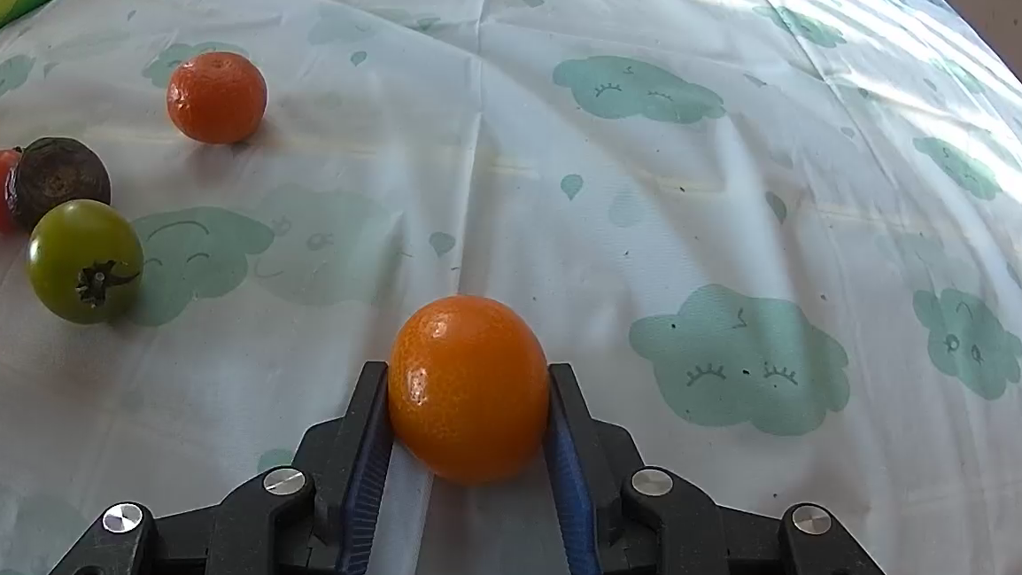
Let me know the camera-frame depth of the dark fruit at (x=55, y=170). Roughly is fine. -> around 15 cm
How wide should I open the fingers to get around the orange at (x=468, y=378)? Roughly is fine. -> around 3 cm
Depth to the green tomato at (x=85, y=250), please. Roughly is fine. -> around 12 cm
